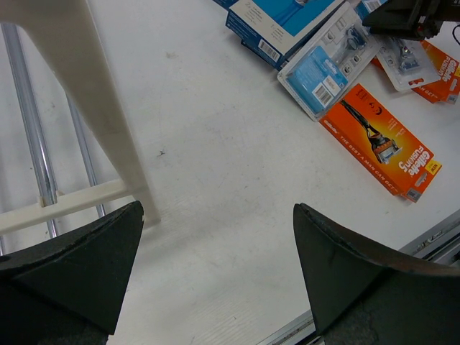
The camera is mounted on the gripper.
The orange box @ (403,164): how long?
I make the orange box @ (403,164) about 0.195 m.

gripper aperture needed for the Gillette blister pack @ (323,70)?
Probably around 0.102 m.

